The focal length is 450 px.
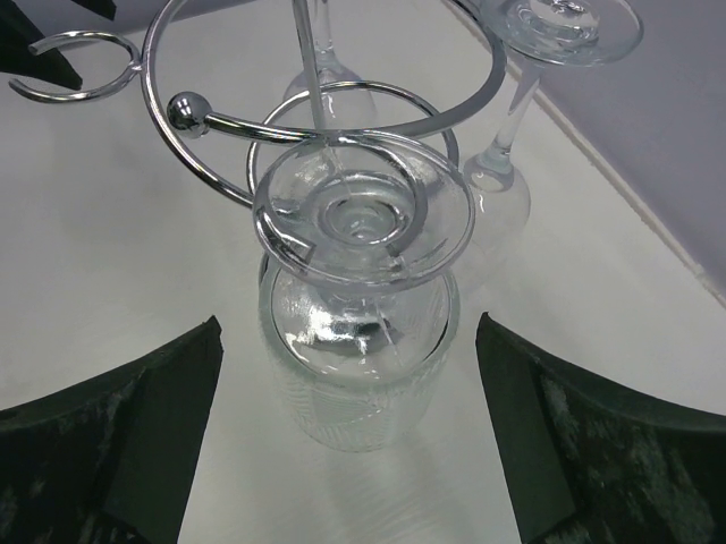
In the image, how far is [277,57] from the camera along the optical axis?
545 mm

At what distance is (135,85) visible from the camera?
523 mm

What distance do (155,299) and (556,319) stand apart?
0.344m

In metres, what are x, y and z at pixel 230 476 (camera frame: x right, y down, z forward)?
(-0.097, 0.146, 0.318)

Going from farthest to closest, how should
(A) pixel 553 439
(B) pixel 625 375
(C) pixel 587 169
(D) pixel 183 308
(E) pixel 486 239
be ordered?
(C) pixel 587 169 → (E) pixel 486 239 → (D) pixel 183 308 → (B) pixel 625 375 → (A) pixel 553 439

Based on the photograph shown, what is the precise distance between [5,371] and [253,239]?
0.227m

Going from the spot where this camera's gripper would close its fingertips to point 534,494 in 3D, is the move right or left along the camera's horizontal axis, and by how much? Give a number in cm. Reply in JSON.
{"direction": "right", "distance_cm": 4.5}

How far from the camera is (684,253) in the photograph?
40.3 cm

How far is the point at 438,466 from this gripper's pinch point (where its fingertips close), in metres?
0.215

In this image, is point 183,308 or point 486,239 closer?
point 183,308

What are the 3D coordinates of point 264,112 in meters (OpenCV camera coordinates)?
(-0.114, -0.181, 0.498)

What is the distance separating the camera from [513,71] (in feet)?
1.728

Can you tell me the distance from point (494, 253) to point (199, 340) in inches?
12.69

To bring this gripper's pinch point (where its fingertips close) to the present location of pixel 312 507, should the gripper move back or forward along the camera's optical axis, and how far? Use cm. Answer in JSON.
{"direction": "forward", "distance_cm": 15.9}

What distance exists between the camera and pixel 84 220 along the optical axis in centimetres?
43.0

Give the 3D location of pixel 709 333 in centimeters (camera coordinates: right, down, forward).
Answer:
(28.5, 4.9, 36.5)

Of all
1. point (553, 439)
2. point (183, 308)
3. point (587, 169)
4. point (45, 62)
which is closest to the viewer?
point (553, 439)

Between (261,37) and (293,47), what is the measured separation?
0.047m

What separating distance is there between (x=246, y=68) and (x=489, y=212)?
1.120ft

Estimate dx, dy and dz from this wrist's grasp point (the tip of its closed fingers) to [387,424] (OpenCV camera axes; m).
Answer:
(0.022, 0.093, 0.185)

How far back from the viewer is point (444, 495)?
310mm

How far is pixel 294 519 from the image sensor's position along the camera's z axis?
304 millimetres

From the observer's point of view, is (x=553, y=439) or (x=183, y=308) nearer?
(x=553, y=439)

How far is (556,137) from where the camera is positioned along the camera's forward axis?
1.556ft

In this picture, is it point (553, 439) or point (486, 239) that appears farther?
point (486, 239)

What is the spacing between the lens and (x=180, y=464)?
11.6 centimetres

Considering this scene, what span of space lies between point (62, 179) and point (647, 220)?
584mm
